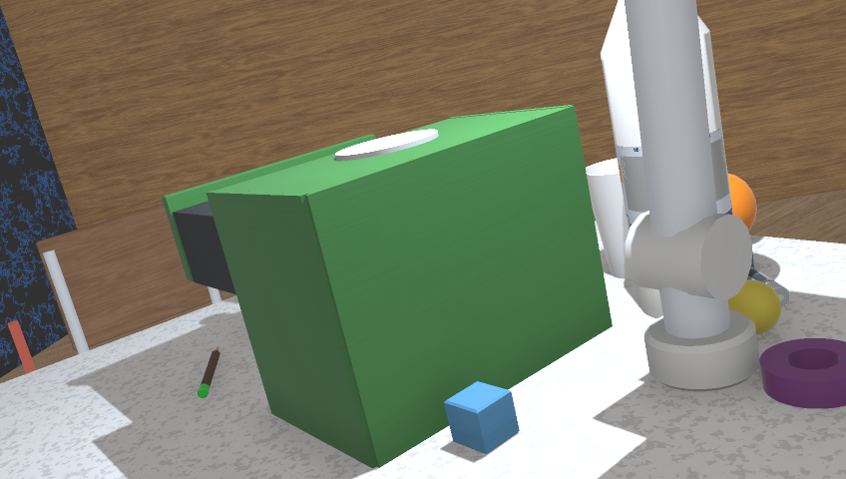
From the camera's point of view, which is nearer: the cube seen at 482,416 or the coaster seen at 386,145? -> the cube
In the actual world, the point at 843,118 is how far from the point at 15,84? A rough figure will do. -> approx. 171 inches
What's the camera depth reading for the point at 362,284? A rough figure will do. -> approx. 20 inches
